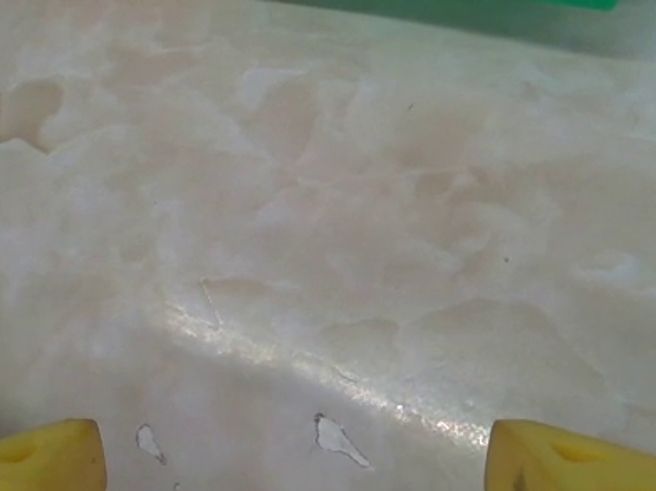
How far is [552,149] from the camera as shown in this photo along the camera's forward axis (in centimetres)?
16.3

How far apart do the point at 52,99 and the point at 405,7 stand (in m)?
0.13

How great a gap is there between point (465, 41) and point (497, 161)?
3.7 cm

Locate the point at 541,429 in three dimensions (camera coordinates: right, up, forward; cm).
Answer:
(2.8, -2.4, 8.9)

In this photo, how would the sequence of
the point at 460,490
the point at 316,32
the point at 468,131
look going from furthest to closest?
the point at 316,32 → the point at 468,131 → the point at 460,490

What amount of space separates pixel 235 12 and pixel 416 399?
0.13 meters

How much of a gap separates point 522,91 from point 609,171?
30 millimetres

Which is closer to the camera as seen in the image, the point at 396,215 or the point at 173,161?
the point at 396,215

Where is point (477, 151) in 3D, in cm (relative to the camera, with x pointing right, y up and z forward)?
(3.8, 2.4, 16.9)

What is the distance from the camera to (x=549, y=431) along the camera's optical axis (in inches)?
3.49

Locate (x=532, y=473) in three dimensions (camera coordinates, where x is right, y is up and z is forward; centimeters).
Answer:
(2.4, -2.7, 8.1)

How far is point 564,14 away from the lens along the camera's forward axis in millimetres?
171

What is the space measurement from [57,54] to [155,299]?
0.347 ft

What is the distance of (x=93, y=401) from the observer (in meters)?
0.19

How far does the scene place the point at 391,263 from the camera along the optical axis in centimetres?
16.9

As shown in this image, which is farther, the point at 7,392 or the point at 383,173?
the point at 7,392

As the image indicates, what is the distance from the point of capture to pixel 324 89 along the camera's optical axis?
0.19 meters

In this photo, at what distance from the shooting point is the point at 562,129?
16.3cm

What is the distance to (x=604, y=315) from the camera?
0.490ft

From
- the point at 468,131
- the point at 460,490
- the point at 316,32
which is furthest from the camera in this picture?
the point at 316,32

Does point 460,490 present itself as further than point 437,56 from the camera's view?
No

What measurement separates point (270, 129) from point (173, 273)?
0.165 ft

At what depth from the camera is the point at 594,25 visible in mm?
167
